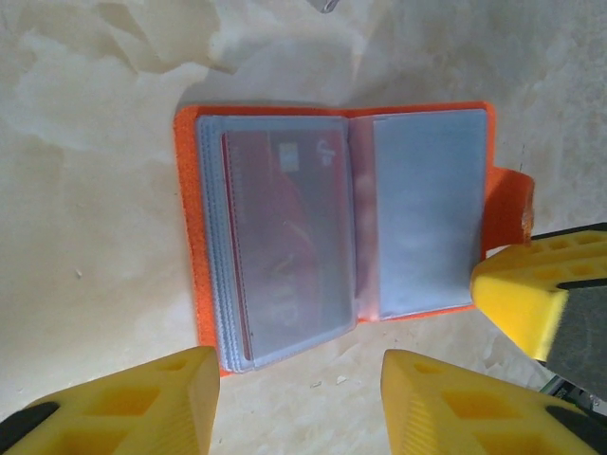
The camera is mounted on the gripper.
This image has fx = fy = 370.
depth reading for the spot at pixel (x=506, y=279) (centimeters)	15.9
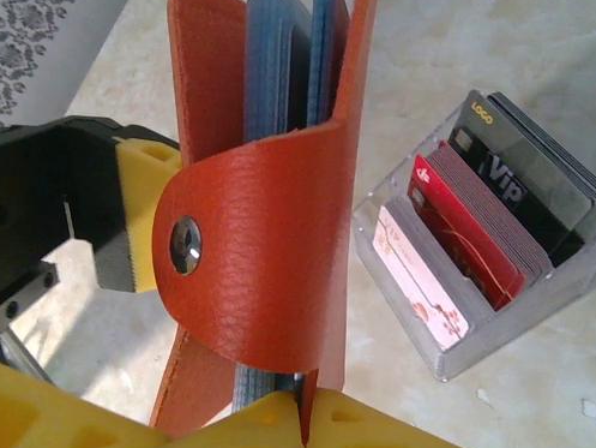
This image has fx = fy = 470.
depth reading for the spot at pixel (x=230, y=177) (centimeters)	7.0
